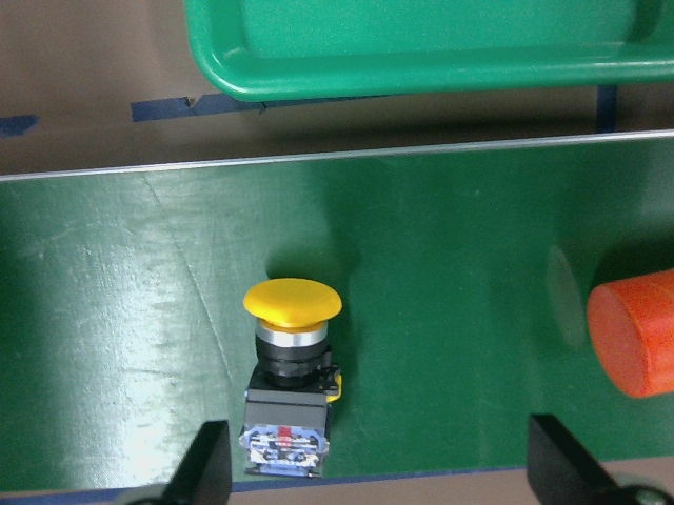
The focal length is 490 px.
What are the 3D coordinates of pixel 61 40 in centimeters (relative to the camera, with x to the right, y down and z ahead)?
(-14.2, -10.9, 24.9)

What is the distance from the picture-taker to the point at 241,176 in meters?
0.200

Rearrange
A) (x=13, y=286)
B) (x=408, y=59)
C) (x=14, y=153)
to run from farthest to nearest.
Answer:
(x=14, y=153), (x=408, y=59), (x=13, y=286)

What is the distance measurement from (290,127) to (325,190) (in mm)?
75

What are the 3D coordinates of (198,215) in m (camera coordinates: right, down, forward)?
(-0.059, -0.016, 0.204)

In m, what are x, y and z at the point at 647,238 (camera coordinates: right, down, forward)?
(0.130, -0.006, 0.207)

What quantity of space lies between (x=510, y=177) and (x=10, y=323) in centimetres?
22.4

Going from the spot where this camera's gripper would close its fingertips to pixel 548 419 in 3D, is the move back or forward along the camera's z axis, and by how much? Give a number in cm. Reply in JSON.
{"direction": "back", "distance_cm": 2.1}

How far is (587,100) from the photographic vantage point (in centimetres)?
25.6

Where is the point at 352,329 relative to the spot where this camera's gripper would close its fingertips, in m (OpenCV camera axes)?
(-0.006, -0.023, 0.056)

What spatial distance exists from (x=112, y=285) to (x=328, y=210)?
0.099 metres

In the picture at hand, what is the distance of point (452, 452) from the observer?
230mm

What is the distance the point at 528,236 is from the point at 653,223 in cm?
5.3

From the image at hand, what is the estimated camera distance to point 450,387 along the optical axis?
22.3cm

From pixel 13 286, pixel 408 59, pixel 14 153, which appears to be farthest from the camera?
pixel 14 153

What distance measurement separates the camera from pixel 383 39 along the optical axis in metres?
0.246

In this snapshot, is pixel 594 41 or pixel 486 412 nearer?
pixel 486 412

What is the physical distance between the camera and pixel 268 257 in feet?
0.683

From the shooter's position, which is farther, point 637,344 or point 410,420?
point 410,420

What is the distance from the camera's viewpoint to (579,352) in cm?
21.9

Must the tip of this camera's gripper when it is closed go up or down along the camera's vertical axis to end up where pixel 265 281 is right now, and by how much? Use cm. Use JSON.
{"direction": "up", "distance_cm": 4.5}

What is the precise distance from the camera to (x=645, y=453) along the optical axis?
22.9 centimetres

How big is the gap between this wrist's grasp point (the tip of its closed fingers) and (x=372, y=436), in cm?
7.4

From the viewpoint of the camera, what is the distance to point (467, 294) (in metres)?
0.212

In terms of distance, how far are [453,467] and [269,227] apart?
0.142 meters

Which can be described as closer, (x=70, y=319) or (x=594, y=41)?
(x=70, y=319)

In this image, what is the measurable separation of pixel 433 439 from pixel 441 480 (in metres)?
0.114
